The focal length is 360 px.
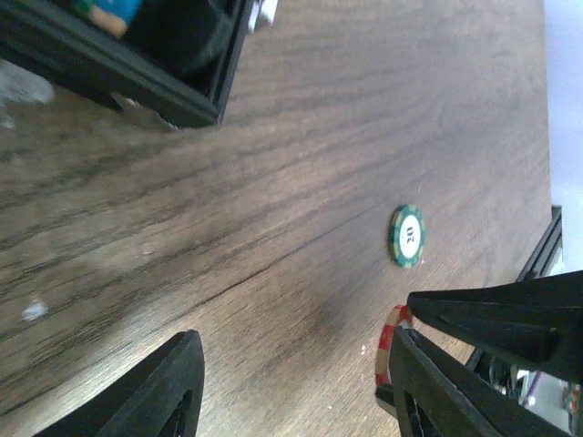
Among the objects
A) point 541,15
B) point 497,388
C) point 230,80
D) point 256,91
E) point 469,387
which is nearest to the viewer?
point 469,387

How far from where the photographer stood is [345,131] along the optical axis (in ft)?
0.595

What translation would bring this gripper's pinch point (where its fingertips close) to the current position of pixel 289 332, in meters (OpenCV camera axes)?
(-0.003, 0.014, 0.062)

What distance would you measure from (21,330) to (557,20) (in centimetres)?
68.0

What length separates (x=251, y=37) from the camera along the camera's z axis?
0.454ft

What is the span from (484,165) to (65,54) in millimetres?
339

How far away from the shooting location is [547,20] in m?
0.509

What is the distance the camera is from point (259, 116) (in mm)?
142

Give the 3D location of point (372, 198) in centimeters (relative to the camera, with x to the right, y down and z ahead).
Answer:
(4.3, -1.3, 20.0)

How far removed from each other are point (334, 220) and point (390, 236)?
5.3 centimetres

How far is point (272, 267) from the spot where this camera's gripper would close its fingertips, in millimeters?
57

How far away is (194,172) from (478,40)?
30.7cm

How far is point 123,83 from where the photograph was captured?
0.256ft

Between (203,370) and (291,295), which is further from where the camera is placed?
(291,295)

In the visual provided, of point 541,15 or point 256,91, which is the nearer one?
point 256,91

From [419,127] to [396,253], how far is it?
0.088 m

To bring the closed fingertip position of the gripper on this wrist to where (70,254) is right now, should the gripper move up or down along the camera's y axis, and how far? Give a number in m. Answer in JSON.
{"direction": "up", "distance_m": 0.026}

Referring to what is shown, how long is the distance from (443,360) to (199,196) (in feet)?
0.296

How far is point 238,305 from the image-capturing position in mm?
137

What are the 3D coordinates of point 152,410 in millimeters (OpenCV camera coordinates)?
(-26, 34, 65)

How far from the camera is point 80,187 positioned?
0.098 metres

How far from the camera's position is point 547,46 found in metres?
0.517

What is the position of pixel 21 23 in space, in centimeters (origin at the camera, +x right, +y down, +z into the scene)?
(-5.0, -3.6, 6.4)

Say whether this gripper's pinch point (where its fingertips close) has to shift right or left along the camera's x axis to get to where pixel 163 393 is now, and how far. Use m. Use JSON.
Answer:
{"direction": "left", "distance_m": 0.026}

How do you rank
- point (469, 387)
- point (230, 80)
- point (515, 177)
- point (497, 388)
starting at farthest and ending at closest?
point (515, 177) → point (497, 388) → point (230, 80) → point (469, 387)

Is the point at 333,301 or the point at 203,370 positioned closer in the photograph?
the point at 203,370

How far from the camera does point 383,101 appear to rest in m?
0.205
